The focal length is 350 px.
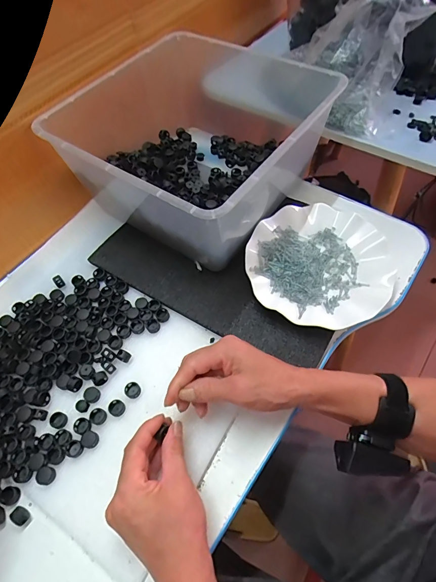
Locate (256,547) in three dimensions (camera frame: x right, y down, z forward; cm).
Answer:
(9.4, 62.3, 84.2)

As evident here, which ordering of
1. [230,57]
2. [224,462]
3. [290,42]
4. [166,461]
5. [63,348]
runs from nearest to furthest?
[166,461]
[224,462]
[63,348]
[230,57]
[290,42]

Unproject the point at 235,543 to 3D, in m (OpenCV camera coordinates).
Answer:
(0.043, 0.621, 0.850)

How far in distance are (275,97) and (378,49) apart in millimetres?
154

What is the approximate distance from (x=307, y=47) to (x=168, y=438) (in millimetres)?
633

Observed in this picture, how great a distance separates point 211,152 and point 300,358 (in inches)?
15.24

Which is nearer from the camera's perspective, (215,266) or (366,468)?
(366,468)

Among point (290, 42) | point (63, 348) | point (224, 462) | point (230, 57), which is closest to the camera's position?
point (224, 462)

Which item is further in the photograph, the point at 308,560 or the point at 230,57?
the point at 230,57

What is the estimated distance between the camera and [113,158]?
0.539 metres

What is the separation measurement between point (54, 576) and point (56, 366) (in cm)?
20.2

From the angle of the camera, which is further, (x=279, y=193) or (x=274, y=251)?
(x=279, y=193)

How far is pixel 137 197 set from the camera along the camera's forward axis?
40.5 centimetres

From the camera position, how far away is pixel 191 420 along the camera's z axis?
378mm

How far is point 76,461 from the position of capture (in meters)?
0.368

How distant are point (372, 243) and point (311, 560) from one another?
0.436 metres

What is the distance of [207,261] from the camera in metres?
0.459

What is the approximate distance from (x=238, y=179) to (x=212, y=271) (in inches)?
6.83

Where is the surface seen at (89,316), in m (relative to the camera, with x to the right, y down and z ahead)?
(-0.168, 0.033, 0.451)

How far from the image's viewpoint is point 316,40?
570 mm

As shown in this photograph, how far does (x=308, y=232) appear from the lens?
482mm

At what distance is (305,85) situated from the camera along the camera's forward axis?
0.492 metres

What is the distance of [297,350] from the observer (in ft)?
1.344
